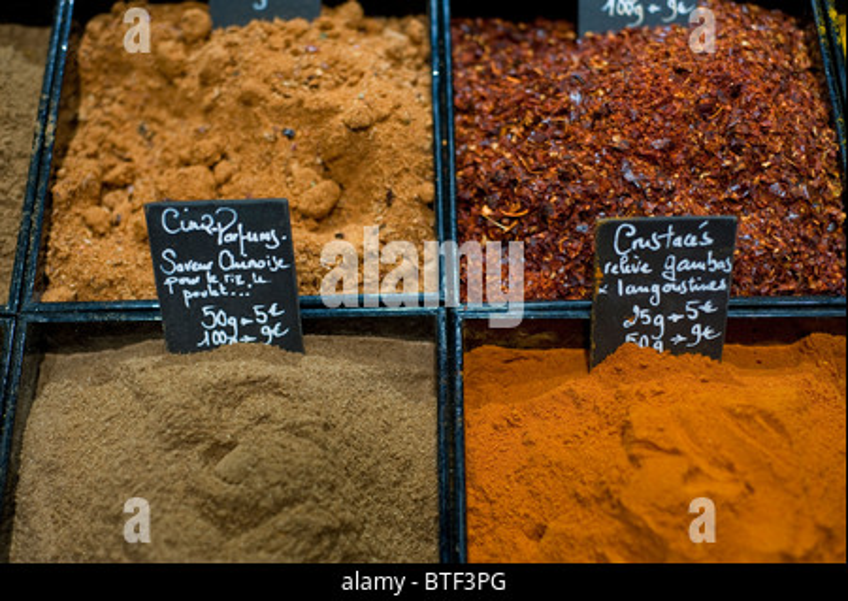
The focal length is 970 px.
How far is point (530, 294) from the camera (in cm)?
52.4
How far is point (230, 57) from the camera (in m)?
0.601
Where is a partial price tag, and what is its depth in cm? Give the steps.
Pixel: (225, 274)
Endpoints: (170, 202), (294, 351)
Size in pixels = √((294 − 170)² + (351 − 202)²) = 194 px
Real size ≈ 10.2 cm
Distance = focal length × real size ÷ size in pixels = 970 × 10.2 ÷ 194 = 51.0 cm
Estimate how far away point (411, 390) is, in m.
0.515
